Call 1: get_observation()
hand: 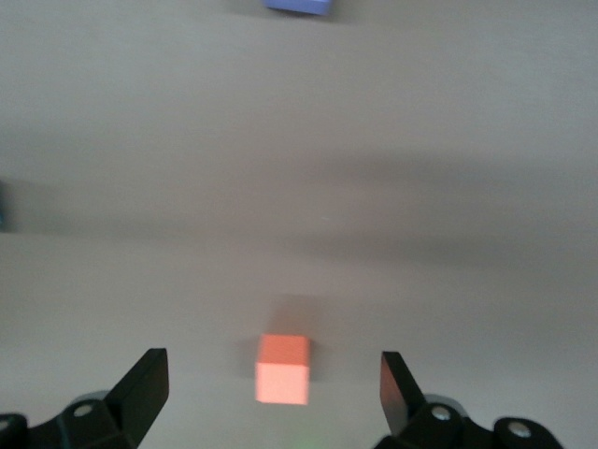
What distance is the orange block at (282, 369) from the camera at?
0.454 m
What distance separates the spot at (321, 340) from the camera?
0.505 m
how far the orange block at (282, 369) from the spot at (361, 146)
0.289 m
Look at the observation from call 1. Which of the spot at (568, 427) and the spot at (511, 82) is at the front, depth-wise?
The spot at (511, 82)
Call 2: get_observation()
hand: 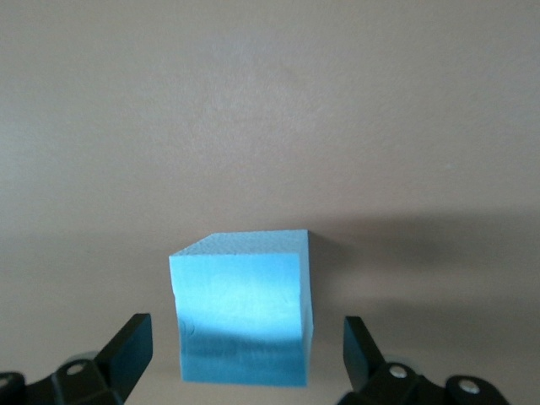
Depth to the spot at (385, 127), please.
0.183 m
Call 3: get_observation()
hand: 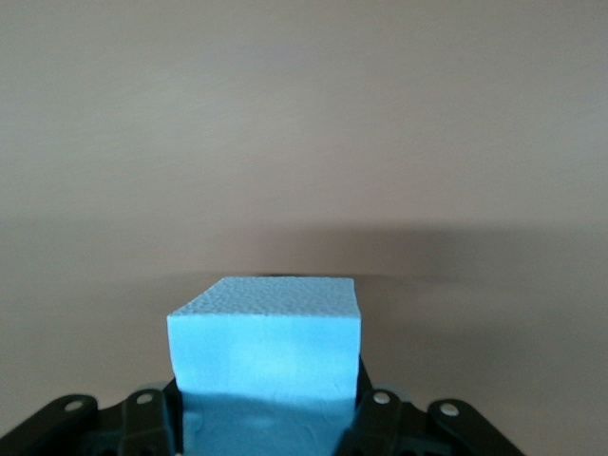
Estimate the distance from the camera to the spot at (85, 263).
0.209 m
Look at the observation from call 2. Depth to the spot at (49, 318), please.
0.233 m
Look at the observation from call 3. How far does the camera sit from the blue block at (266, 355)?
0.107 m
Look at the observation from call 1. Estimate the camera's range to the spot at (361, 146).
0.407 m
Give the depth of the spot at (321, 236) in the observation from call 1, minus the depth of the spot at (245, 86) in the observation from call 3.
0.256 m
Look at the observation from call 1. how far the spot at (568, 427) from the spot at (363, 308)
0.402 m
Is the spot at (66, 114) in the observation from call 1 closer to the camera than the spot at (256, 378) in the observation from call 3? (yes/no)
No
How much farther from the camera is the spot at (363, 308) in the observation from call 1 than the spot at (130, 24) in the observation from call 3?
0.294 m
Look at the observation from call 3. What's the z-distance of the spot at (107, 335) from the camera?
0.214 m
